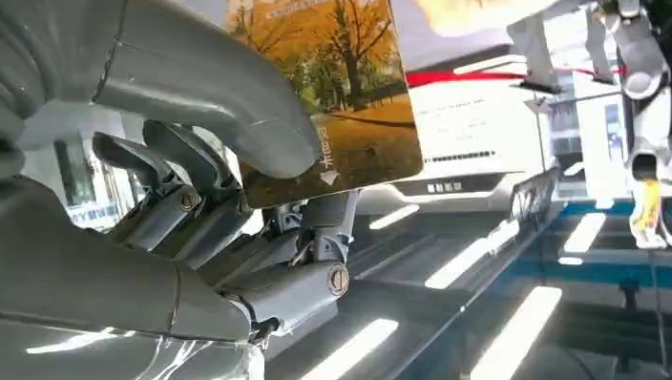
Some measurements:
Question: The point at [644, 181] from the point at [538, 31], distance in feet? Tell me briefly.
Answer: It's about 6.4 feet.

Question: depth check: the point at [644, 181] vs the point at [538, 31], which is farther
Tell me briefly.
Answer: The farther one is the point at [538, 31].

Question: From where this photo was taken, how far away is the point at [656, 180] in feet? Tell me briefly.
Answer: Approximately 4.9 feet.

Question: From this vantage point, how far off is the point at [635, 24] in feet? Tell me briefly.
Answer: 4.6 feet from the camera.

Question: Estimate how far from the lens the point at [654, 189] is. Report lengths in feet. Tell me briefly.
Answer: About 5.1 feet from the camera.

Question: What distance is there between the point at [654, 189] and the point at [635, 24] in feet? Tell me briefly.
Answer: approx 1.9 feet

